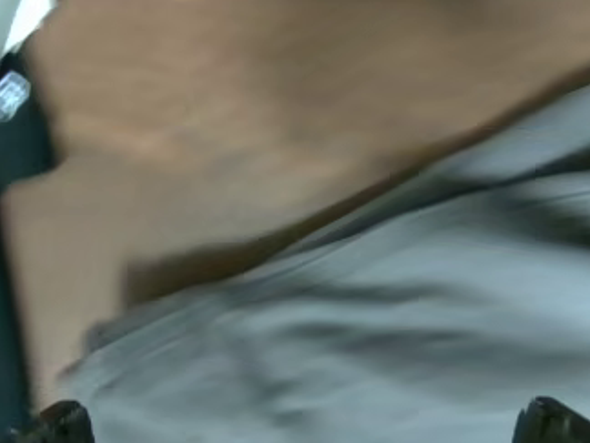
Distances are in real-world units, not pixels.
Distance (the spot at pixel (97, 391), the spot at pixel (423, 241)) = 14.9 cm
depth reading for the spot at pixel (210, 278) = 24.1 cm
3D distance between the spot at pixel (210, 278) and the spot at pixel (228, 440) = 6.9 cm
depth to the spot at pixel (423, 241) = 23.1 cm
the spot at pixel (228, 440) depth from viewpoint = 24.7 cm
